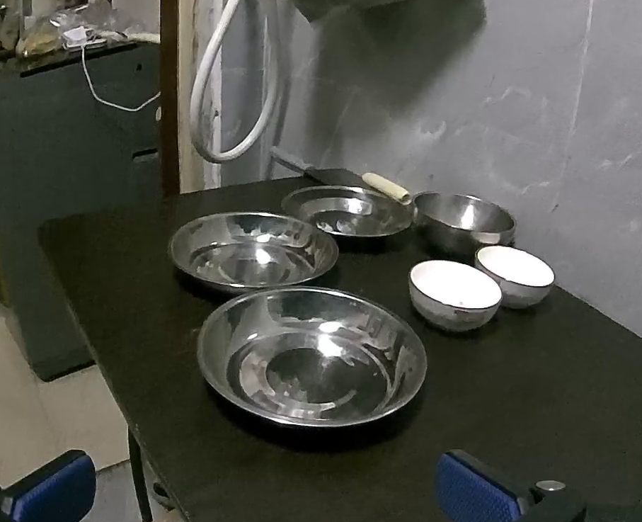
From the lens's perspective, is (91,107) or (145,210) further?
(91,107)

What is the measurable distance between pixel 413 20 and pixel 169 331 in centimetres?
52.8

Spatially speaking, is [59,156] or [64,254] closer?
[64,254]

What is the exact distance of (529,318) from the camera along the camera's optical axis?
50.6 centimetres

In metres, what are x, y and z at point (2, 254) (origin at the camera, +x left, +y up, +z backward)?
(0.798, 0.036, -1.164)

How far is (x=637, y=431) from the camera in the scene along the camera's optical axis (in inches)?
14.30

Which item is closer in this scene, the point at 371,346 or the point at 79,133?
the point at 371,346

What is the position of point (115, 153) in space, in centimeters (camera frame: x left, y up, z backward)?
(50.7, 28.2, -124.5)

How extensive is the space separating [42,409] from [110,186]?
64.1 centimetres

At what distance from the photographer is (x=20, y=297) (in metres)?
1.246

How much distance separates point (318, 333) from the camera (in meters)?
0.423

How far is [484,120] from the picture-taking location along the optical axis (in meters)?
0.624

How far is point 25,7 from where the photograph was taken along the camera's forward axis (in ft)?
5.287

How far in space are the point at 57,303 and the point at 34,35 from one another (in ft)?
2.460

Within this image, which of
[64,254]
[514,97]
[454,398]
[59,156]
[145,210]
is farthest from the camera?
[59,156]

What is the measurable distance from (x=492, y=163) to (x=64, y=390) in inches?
50.50

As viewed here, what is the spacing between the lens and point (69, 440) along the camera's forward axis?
46.83 inches

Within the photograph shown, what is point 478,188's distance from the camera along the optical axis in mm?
656

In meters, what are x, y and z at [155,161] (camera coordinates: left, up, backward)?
(0.429, 0.269, -1.331)

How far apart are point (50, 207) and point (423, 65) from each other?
96.6 cm

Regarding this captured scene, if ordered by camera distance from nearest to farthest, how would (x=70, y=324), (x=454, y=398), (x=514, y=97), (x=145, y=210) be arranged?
(x=454, y=398) → (x=514, y=97) → (x=145, y=210) → (x=70, y=324)

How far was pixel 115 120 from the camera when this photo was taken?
1.205m

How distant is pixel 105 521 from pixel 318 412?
0.939m
